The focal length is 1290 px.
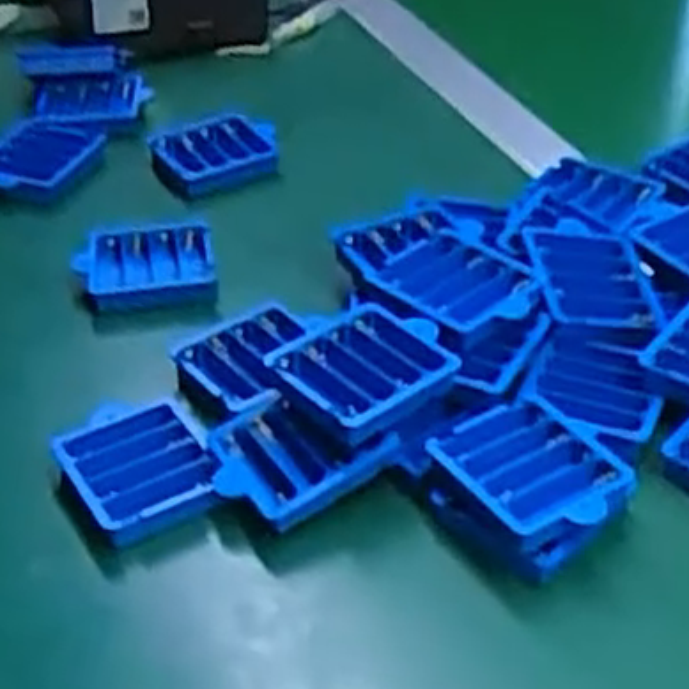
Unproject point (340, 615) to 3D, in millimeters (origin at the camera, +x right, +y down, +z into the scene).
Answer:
(-2, 113, 537)

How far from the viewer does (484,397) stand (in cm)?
59.8

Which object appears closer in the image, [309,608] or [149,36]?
[309,608]

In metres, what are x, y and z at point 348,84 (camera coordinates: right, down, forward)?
(0.002, -0.192, 0.949)

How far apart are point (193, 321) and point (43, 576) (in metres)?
0.184

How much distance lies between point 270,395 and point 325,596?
0.107 metres

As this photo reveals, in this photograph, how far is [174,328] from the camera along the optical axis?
67.8cm

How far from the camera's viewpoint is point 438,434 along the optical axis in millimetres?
581

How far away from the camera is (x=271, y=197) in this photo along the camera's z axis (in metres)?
0.798

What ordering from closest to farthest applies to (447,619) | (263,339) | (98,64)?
(447,619), (263,339), (98,64)

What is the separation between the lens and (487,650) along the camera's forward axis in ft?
1.712

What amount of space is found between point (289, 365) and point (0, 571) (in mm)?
157

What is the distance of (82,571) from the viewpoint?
0.555 meters

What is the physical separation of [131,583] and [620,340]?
10.71 inches

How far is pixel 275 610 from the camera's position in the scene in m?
0.540

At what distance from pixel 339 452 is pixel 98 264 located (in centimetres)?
21.9

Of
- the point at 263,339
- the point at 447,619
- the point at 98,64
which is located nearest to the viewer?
the point at 447,619

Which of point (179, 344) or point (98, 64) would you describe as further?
point (98, 64)

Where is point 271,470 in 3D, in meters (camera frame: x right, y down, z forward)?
(-0.032, 0.056, 0.572)

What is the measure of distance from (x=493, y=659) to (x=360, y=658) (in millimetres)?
53

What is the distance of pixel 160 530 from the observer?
0.569 m

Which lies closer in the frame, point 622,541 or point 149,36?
point 622,541

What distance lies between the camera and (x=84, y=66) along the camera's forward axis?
34.46 inches
